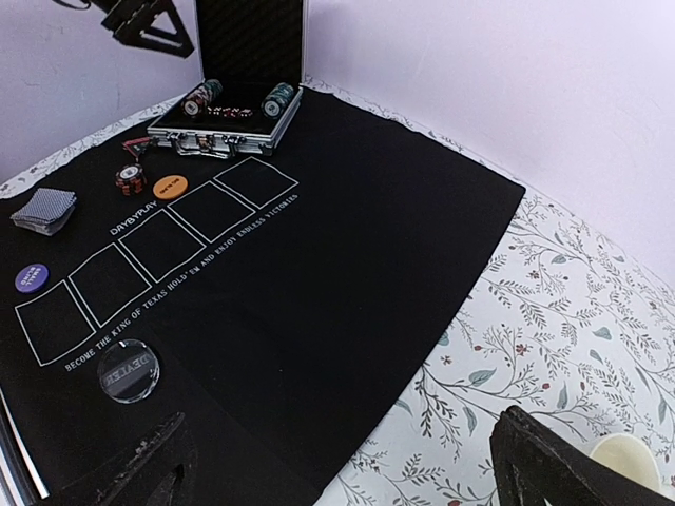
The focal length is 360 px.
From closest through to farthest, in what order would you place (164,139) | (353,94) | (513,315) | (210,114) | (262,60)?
(513,315) < (164,139) < (210,114) < (262,60) < (353,94)

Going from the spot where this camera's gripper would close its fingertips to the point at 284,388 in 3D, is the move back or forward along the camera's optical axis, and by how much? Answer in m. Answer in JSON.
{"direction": "forward", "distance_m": 0.192}

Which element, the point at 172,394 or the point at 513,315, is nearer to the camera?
the point at 172,394

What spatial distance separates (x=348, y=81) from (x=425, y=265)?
0.47 meters

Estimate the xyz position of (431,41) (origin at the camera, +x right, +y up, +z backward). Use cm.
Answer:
(15.3, 34.7, -51.2)

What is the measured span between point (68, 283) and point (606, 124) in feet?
2.37

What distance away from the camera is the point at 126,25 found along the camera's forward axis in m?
0.26

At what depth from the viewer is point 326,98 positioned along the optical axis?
0.65 m

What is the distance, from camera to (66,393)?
0.804 feet

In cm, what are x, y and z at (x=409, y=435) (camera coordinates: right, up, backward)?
(5.8, -15.4, -26.8)

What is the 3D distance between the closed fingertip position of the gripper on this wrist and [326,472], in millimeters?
190

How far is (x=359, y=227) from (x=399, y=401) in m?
0.21

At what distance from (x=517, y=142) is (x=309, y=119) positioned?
0.35 metres

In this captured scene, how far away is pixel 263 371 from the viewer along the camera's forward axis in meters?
0.29

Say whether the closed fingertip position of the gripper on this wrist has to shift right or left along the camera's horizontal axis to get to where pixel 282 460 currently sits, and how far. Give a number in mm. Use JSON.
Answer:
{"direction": "left", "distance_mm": 46}

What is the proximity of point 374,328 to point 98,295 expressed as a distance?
292mm

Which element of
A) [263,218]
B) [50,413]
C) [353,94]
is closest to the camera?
[50,413]

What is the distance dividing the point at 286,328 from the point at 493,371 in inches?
7.98

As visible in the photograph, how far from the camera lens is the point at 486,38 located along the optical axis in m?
0.45

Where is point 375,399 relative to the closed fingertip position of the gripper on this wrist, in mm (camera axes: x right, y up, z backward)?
(30, -74, -194)

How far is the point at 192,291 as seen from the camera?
34.0 cm

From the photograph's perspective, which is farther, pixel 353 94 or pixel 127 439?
pixel 353 94

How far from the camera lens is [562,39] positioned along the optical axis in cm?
37.0

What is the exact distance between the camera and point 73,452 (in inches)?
8.25

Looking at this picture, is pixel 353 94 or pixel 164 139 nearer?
pixel 164 139

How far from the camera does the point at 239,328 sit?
32.0cm

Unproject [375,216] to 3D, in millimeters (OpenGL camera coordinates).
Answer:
(45, 42, -437)
